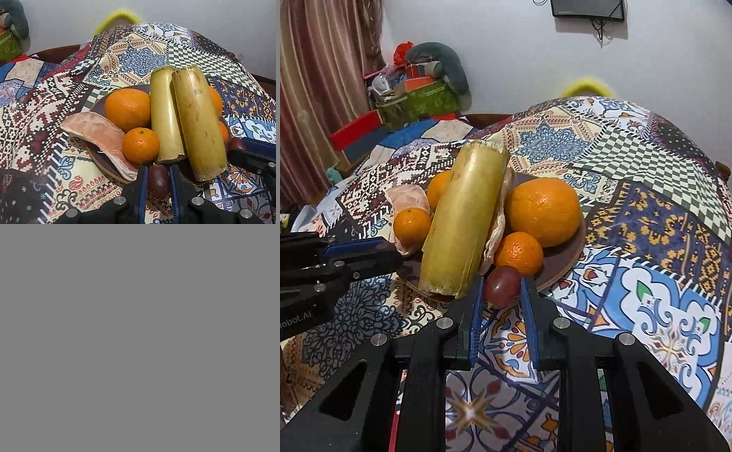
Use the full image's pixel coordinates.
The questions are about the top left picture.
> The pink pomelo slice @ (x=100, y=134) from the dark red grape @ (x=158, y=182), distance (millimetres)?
79
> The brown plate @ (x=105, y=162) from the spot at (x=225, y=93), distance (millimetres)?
247
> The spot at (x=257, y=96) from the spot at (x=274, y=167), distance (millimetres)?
320
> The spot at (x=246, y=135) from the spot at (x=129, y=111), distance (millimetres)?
173
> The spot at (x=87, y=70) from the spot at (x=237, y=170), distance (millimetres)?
308
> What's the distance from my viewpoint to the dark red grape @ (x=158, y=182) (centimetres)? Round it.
10
